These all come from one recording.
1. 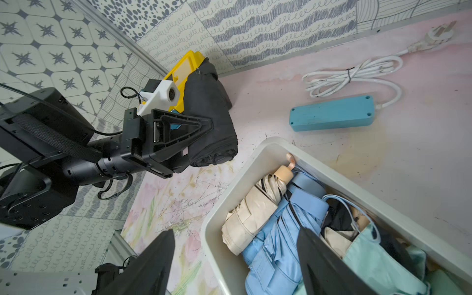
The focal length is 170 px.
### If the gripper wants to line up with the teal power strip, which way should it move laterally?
Right

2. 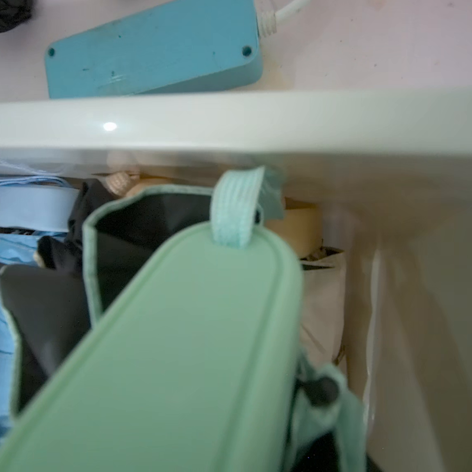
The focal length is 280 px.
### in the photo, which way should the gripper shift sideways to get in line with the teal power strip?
Left

